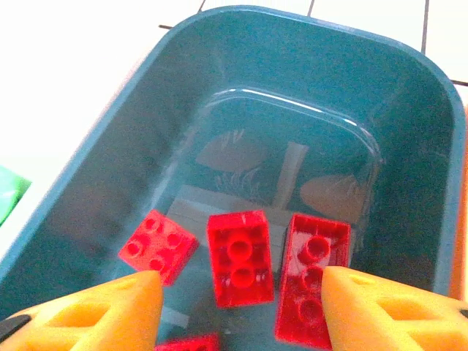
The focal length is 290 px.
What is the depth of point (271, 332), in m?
0.159
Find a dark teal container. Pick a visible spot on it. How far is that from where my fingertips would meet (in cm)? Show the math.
Where the fingertips would meet: at (240, 285), depth ≈ 9.3 cm
Dark teal container: at (283, 113), depth ≈ 21.3 cm
Ahead = object depth - fingertip depth = 21.3 - 9.3 = 12.0 cm
Right of the fingertips ≈ 3.5 cm
Down from the fingertips ≈ -8.2 cm
Distance = √(ahead² + right² + down²) = √(12.0² + 3.5² + (-8.2)²) = 14.9 cm
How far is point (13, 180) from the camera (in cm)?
13.6
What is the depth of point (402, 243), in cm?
14.1
